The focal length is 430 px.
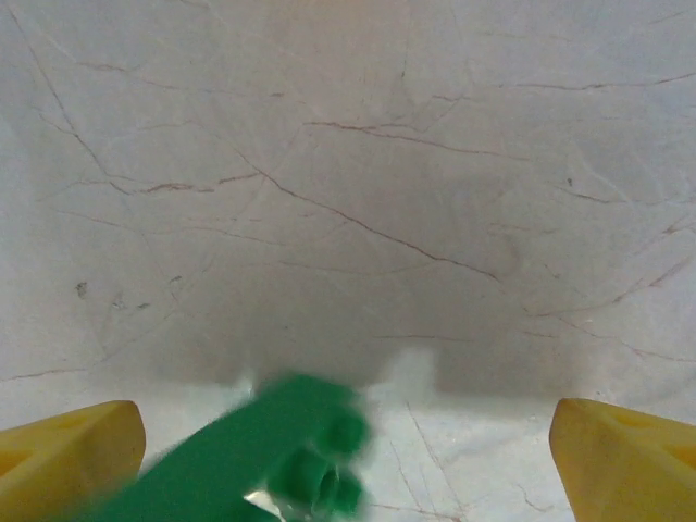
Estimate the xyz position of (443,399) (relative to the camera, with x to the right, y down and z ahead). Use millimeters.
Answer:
(25, 34, 106)

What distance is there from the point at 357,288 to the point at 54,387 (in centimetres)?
8.7

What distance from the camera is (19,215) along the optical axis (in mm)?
104

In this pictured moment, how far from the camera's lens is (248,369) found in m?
0.108

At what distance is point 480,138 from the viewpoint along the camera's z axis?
0.303ft

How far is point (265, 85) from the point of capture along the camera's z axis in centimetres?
9.3

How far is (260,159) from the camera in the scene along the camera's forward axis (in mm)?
97

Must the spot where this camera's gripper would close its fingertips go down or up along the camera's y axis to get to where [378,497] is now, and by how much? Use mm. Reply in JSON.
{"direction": "down", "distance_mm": 28}

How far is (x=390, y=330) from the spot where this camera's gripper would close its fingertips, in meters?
0.024

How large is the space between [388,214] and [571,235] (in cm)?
4.1

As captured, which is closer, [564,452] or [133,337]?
[564,452]

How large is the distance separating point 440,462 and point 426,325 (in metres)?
0.038

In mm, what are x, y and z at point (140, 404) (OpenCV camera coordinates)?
(-54, 38, 113)

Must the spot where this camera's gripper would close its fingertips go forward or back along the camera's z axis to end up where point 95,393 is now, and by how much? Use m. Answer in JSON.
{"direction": "forward", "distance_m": 0.021}

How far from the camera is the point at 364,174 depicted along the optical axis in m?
0.096

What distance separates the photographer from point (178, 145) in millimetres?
97

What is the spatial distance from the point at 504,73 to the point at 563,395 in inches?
3.01

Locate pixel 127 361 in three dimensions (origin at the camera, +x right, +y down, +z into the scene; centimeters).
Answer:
(-5.6, 2.6, 11.1)

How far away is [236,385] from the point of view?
0.110m

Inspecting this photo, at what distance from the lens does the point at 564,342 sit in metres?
0.101

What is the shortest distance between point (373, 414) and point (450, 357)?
25 millimetres

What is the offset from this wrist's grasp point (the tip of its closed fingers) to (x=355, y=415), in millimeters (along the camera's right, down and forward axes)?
(3, 4, 16)
